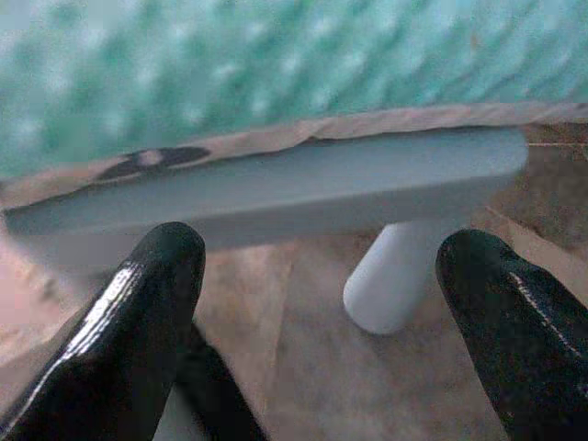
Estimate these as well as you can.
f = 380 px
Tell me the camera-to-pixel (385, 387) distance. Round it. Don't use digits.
forty-six centimetres
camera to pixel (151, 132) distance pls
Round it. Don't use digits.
thirteen centimetres
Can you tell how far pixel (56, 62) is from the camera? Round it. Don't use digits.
eleven centimetres
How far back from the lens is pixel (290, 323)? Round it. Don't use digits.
forty-eight centimetres
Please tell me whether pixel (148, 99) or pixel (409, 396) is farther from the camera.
pixel (409, 396)
